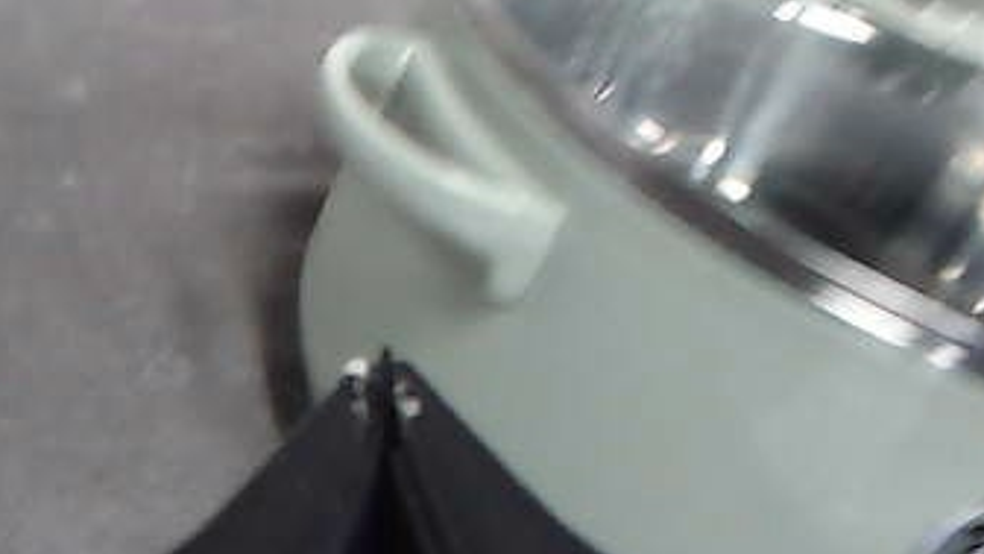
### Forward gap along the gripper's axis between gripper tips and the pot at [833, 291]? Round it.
Looks like 11 centimetres.

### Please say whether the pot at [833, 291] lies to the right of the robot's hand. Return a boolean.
True

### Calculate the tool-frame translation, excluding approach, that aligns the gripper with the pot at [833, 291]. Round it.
Go 9 centimetres right and 4 centimetres down.

